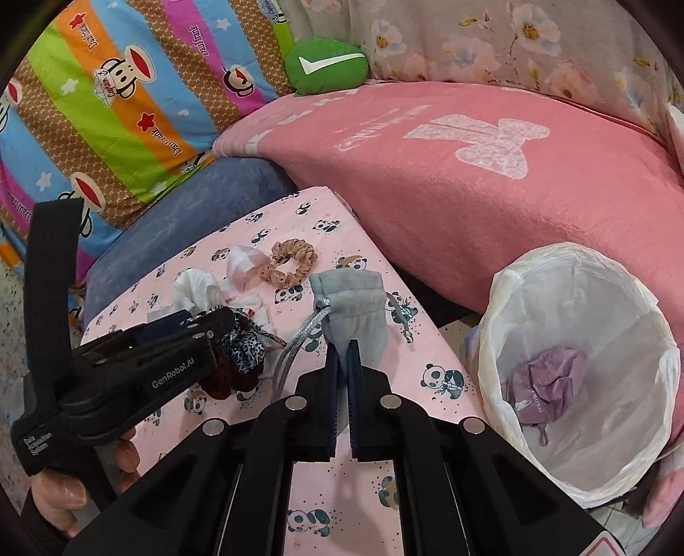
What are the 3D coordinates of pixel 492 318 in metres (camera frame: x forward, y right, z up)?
(0.186, 0.118, -0.024)

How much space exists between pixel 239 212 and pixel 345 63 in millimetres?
788

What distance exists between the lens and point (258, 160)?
64.8 centimetres

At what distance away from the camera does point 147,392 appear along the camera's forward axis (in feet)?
0.263

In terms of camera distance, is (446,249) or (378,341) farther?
(446,249)

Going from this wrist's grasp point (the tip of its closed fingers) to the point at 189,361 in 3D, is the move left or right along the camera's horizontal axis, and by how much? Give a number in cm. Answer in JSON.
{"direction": "left", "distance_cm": 7.2}

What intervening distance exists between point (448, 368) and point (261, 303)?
20.3 centimetres

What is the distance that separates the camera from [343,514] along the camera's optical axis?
0.139 meters

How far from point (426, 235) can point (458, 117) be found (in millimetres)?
274

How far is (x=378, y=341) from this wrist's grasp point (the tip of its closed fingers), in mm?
29

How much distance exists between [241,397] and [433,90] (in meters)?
0.860

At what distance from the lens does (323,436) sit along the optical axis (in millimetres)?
71

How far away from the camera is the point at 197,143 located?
0.765 m

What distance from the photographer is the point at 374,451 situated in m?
0.068

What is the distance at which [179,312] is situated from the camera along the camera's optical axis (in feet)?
0.602

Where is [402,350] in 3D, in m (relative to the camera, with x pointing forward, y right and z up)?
(0.213, 0.049, -0.052)

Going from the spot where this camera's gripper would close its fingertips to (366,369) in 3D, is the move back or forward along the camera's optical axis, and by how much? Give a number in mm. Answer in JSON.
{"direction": "back", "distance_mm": 27}

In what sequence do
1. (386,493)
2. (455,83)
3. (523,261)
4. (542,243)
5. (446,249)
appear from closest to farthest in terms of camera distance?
1. (386,493)
2. (523,261)
3. (542,243)
4. (446,249)
5. (455,83)

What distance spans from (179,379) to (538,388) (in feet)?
1.383

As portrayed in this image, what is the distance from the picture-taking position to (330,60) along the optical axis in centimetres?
78.5

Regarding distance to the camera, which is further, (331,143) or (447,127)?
(331,143)

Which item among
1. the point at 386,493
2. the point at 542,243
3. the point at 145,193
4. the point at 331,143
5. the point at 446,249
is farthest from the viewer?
the point at 145,193

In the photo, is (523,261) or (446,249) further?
(446,249)

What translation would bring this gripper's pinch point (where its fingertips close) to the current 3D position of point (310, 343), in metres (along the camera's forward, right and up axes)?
(0.112, -0.032, -0.015)

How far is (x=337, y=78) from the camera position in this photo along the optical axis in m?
0.827

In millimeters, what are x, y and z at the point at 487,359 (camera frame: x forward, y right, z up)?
(167, 104, -51)

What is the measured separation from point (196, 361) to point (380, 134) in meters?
0.447
